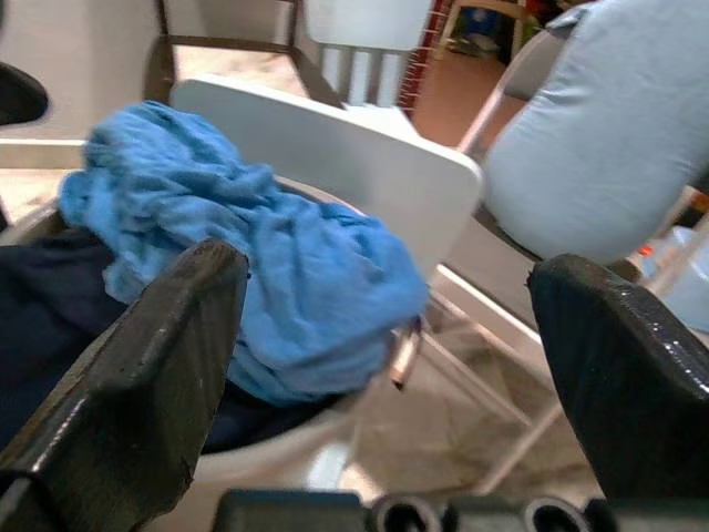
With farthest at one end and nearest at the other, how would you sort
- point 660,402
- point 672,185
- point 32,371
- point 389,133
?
1. point 672,185
2. point 389,133
3. point 32,371
4. point 660,402

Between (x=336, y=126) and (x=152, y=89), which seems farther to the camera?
(x=152, y=89)

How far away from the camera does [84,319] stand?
0.927 feet

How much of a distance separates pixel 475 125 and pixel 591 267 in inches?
35.14

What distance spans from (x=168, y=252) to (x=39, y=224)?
7.13 inches

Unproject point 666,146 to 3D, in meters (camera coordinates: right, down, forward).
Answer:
(0.484, -0.179, 0.692)

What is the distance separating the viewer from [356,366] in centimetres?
31.0

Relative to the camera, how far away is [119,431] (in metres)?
0.059

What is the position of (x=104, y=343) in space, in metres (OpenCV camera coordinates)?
(-0.036, 0.012, 0.064)

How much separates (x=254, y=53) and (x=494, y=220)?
0.769 metres

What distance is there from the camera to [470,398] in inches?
41.97

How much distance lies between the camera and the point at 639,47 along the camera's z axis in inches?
27.97

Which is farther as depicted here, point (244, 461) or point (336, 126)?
point (336, 126)

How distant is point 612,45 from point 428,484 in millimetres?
867

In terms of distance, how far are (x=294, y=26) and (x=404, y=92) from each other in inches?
17.27

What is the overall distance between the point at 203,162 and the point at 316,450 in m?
0.242

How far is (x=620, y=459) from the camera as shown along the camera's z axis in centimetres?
7.3

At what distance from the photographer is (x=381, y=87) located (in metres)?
1.417

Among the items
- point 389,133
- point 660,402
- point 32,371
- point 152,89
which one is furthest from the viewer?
point 152,89

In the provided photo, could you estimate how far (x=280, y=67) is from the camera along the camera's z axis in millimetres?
1133

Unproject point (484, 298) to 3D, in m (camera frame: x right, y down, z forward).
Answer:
(0.201, 0.058, 0.695)

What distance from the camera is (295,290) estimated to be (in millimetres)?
305
